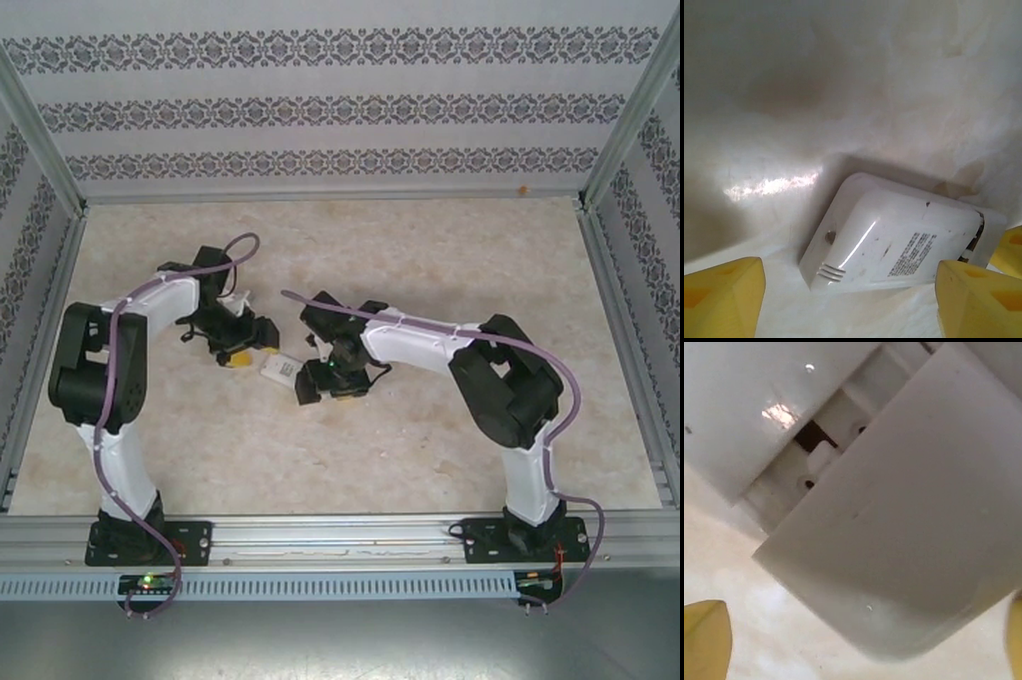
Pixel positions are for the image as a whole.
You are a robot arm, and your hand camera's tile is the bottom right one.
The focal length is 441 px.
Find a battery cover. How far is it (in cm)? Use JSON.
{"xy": [936, 519], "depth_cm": 7.0}
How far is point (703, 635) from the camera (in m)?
0.080
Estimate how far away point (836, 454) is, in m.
0.073
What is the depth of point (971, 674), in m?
0.103
